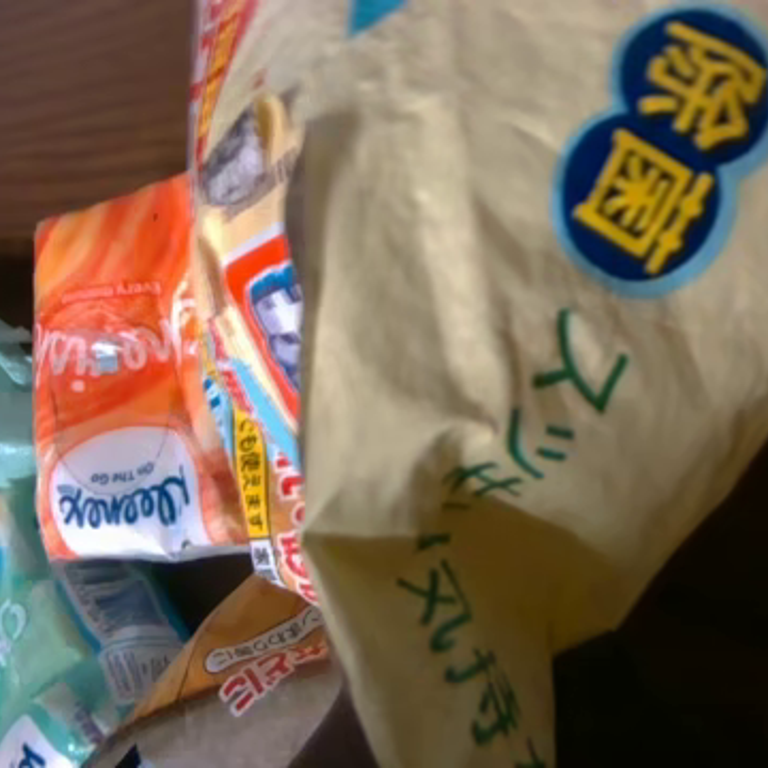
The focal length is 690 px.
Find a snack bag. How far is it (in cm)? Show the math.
Location: (137, 493)
Endpoints: (89, 210), (148, 557)
Size in pixels = √((148 - 89)² + (557 - 210)²) = 352 px
Real size ≈ 7.0 cm
Distance from the camera = focal length · real size / size in pixels = 690 · 7.0 / 352 = 13.7 cm
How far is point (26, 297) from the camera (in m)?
0.199
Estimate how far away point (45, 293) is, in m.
0.138
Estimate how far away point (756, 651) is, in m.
0.104
